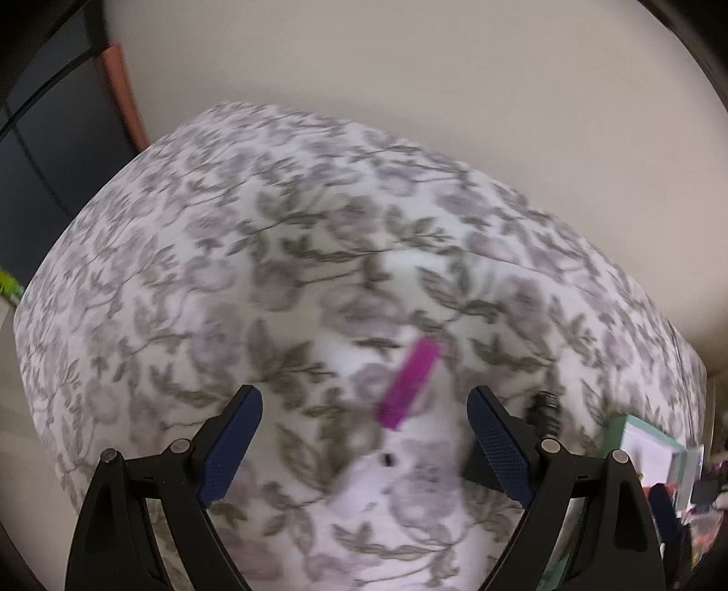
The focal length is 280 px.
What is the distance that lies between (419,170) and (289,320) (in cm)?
25.5

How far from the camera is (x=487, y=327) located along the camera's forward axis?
238 mm

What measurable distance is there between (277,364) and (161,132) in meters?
1.111

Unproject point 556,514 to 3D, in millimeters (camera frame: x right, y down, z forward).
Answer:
(45, 47, 40)

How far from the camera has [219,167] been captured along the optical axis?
12.86 inches

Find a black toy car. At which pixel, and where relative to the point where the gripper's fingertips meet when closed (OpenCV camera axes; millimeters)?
[546, 409], offset (153, 46, 55)

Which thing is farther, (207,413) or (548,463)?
(207,413)

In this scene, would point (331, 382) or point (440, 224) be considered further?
point (440, 224)

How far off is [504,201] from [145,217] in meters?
0.490

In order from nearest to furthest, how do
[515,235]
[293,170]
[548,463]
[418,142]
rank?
[548,463] < [515,235] < [293,170] < [418,142]

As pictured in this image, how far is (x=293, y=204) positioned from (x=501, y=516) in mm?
374

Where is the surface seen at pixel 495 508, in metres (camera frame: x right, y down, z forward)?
(0.110, 0.162, 0.170)

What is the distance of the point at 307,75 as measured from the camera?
355 mm

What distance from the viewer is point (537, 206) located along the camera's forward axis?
0.318 metres

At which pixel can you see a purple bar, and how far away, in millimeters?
(409,384), 207 millimeters

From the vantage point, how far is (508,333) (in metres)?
0.236

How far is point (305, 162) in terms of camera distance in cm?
32.7

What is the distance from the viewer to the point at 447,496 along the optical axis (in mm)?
176

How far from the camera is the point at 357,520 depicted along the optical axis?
0.548 ft
